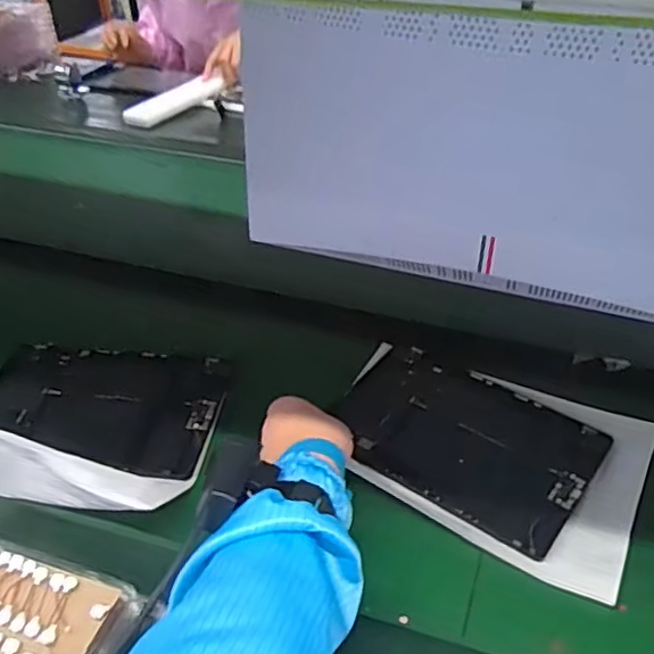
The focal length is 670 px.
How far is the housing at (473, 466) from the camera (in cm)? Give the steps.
Opposite edges: (356, 379), (578, 505)
Actual size ≈ 23.5 cm
Apparent size = √((578 - 356)² + (505 - 379)²) = 255 px
Depth = focal length · actual size / apparent size = 670 · 23.5 / 255 = 61.7 cm
